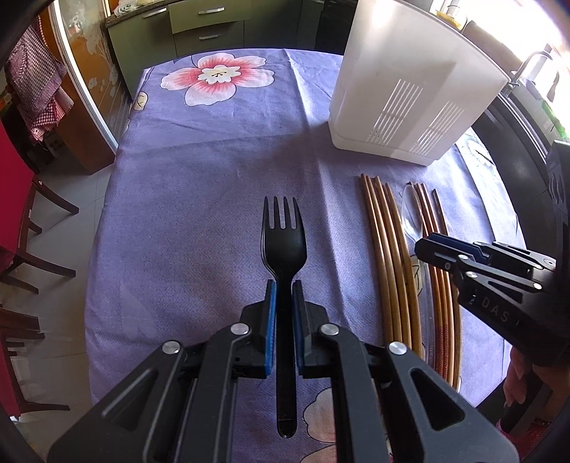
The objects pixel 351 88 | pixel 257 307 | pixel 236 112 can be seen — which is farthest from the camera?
pixel 236 112

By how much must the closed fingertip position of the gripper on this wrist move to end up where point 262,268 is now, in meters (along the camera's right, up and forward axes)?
(-0.014, 0.010, 0.023)

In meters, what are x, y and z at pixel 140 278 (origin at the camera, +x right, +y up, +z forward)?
(-0.109, -0.034, 0.139)

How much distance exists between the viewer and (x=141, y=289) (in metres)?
0.136

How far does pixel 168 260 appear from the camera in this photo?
14.7cm

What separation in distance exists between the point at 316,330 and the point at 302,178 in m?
0.136

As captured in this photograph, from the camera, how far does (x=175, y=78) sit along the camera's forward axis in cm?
23.7

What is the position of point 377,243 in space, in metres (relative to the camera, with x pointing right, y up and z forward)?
(0.076, -0.008, 0.165)

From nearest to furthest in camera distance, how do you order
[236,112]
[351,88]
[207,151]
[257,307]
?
[257,307] → [351,88] → [207,151] → [236,112]

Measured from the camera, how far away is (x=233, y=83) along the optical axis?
23.4 cm

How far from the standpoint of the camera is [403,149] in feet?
0.616

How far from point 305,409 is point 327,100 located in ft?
1.034

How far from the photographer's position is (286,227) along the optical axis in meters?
0.129

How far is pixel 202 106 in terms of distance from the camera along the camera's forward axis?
0.693 feet

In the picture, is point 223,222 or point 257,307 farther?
point 223,222

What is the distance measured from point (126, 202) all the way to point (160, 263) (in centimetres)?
7.2

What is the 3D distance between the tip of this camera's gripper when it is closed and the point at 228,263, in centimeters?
4.6

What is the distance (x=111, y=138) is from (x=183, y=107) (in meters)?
1.000

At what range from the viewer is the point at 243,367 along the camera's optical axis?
0.062 metres

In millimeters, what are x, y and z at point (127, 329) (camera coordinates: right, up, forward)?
(-118, -73, 123)

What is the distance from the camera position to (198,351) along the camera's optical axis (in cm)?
6.8

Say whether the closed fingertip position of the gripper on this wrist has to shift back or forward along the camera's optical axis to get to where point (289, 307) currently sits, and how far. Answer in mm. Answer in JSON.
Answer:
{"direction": "back", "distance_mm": 23}

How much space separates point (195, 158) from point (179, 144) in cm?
2.9

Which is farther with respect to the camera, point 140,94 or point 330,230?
point 140,94

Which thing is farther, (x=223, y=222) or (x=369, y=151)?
(x=369, y=151)

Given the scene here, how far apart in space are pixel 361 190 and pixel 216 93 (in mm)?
207

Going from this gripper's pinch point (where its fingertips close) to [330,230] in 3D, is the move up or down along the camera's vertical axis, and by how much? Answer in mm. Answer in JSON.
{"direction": "up", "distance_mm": 38}
